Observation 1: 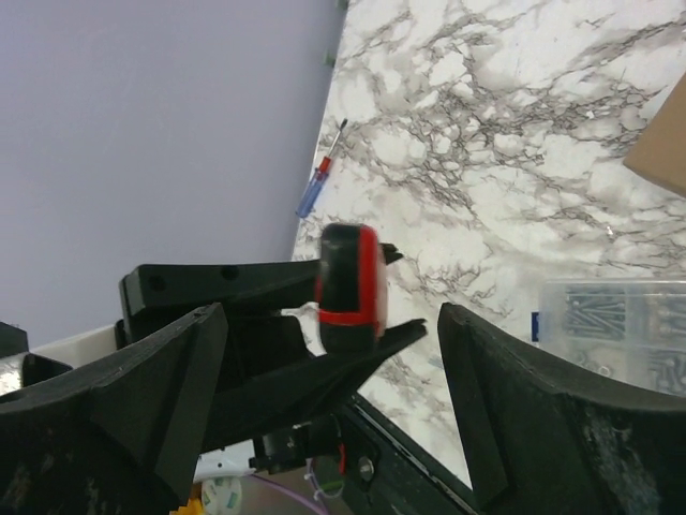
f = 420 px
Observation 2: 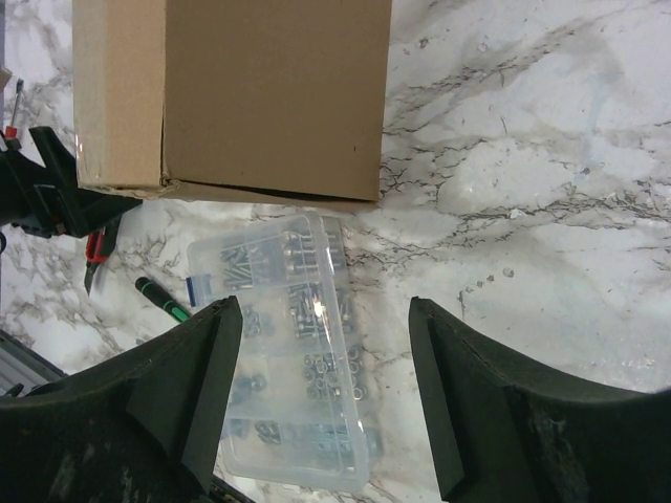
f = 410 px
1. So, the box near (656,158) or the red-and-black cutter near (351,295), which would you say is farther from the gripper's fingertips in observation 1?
The box.
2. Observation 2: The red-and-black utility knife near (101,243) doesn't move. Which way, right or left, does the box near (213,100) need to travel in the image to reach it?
Left.
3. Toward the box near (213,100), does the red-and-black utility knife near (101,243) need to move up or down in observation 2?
Up.
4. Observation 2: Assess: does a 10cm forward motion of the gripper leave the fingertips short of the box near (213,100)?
No.
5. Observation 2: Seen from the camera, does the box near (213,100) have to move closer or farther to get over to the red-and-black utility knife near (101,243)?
Farther.
